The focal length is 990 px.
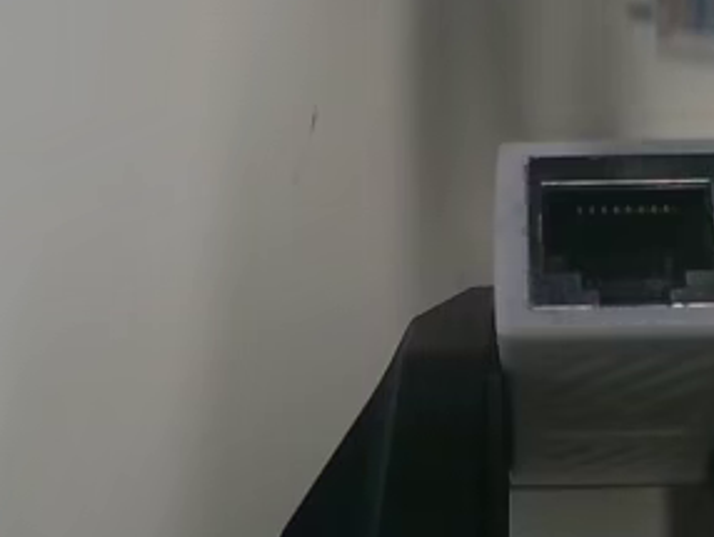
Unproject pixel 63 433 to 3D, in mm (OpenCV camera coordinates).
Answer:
(-31, 18, 113)

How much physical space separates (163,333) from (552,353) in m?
0.055

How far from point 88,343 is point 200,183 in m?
0.023

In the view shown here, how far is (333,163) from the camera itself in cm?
12.2

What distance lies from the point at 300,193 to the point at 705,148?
0.188 ft

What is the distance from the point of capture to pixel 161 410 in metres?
0.112

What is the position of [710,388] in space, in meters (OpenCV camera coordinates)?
(0.029, 0.010, 0.078)

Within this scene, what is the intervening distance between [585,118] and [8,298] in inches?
2.80

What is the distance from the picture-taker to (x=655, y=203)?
76 mm

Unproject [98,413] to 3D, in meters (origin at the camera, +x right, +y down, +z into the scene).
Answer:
(-0.027, 0.016, 0.113)

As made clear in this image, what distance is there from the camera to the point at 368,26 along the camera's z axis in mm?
131

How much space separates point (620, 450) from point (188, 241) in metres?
0.058

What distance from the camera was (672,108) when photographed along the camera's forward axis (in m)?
0.116

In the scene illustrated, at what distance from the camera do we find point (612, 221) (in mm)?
77

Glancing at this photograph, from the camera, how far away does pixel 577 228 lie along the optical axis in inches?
3.04

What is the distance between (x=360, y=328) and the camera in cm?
11.1

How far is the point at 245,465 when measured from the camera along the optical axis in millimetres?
107

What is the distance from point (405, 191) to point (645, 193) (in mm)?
46
